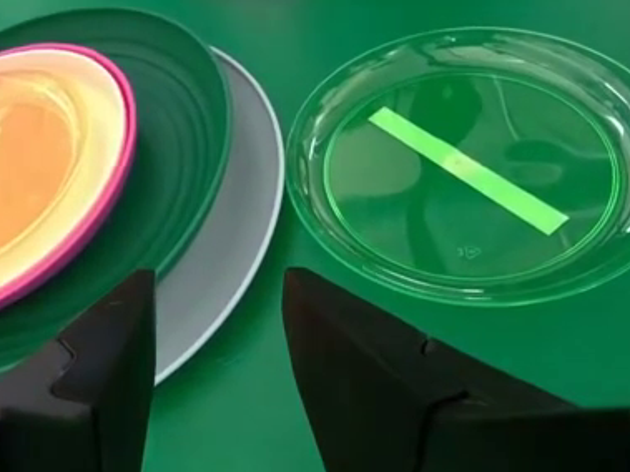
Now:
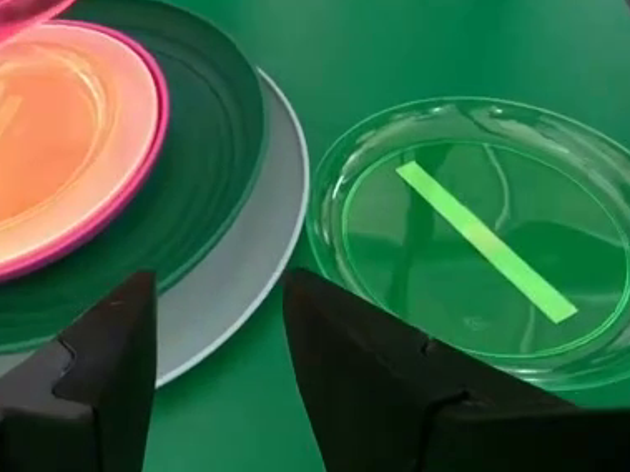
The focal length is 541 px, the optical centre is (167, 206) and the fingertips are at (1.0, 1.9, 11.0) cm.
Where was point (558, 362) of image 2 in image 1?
[553, 271]
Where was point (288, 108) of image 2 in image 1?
[251, 82]
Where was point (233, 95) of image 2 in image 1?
[196, 81]
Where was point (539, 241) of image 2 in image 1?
[520, 158]
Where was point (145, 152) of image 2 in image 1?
[119, 152]
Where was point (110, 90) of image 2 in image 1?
[78, 102]
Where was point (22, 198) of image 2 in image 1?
[17, 221]
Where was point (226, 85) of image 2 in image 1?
[189, 73]
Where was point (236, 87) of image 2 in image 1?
[197, 73]
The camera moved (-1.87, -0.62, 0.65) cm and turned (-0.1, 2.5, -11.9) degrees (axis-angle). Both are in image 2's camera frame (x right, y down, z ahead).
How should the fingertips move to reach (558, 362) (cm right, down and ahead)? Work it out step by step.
Same point in image 1: (553, 271)
Lens distortion: small
With the camera's turn undone = (553, 271) rotated by (0.1, -2.5, 11.9) degrees = (498, 342)
Disparity in x = 498 - 558 = -60 px
Pixels from centre = 498 - 167 = 331 px
Depth = (focal length * move right - pixels from centre * move ahead) / disparity = (541 * (-1.87) - 331 * 0.65) / (-60) = (-1011.67 - 215.15) / (-60) = -1226.82 / (-60) = 20.4 cm
Right of the camera ~ 15.0 cm
Down from the camera ~ 6.0 cm
Offset = (right, down, depth) - fingertips = (15.0, 6.0, 20.4) - (1.0, 1.9, 11.0) = (14.0, 4.1, 9.4) cm
Between the fingers? no
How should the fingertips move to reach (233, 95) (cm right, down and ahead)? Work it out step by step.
Same point in image 1: (196, 81)
Lens distortion: small
With the camera's turn undone = (196, 81) rotated by (0.1, -2.5, 11.9) degrees = (198, 87)
Disparity in x = 198 - 233 = -35 px
Pixels from centre = 198 - 167 = 31 px
Depth = (focal length * move right - pixels from centre * move ahead) / disparity = (541 * (-1.87) - 31 * 0.65) / (-35) = (-1011.67 - 20.15) / (-35) = -1031.82 / (-35) = 29.5 cm
Right of the camera = (x - centre x) * depth / focal length = (233 - 167) * 29.5 / 541 = 3.6 cm
Down from the camera = (y - centre y) * depth / focal length = (95 - 206) * 29.5 / 541 = -6.1 cm
Offset = (right, down, depth) - fingertips = (3.6, -6.1, 29.5) - (1.0, 1.9, 11.0) = (2.6, -8.0, 18.5) cm
Between the fingers? no
